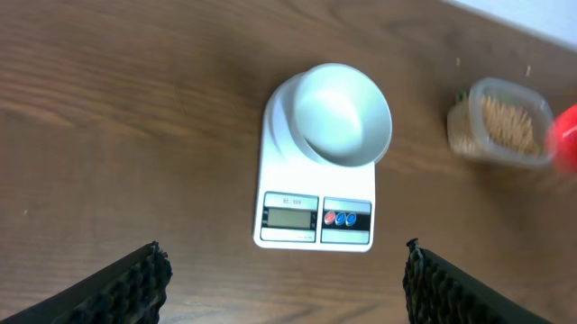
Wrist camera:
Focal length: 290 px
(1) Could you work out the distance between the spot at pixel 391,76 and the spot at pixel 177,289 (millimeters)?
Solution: The segment joining the spot at pixel 391,76 and the spot at pixel 177,289 has a length of 419 mm.
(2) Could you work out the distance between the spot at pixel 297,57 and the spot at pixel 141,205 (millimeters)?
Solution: The segment joining the spot at pixel 297,57 and the spot at pixel 141,205 has a length of 277 mm.
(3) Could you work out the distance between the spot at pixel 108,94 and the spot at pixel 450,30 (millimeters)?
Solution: The segment joining the spot at pixel 108,94 and the spot at pixel 450,30 has a length of 569 mm.
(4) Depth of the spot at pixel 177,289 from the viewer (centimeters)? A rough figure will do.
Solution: The distance from the camera to the spot at pixel 177,289 is 30 cm.
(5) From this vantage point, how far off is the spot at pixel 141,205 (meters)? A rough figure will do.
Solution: Measured from the camera, the spot at pixel 141,205 is 0.30 m away.
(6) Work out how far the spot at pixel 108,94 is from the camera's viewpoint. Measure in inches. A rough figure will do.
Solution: The camera is separated from the spot at pixel 108,94 by 13 in.
